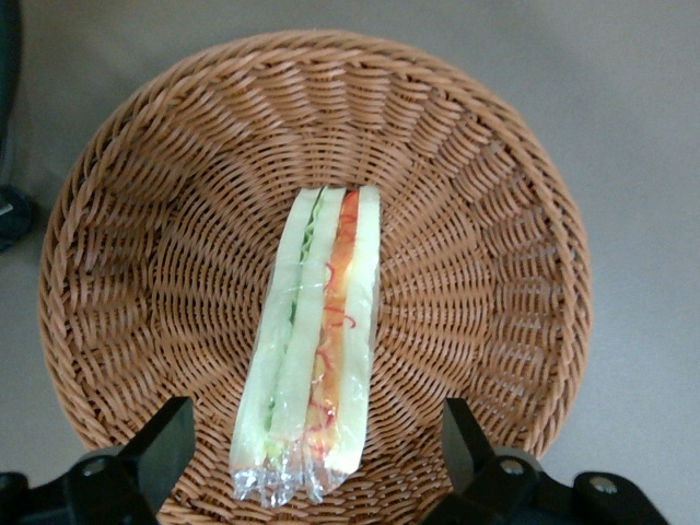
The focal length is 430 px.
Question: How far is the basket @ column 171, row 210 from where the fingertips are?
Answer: Estimated at 16.1 cm.

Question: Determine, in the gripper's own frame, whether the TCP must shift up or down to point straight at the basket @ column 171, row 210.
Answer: It's up.

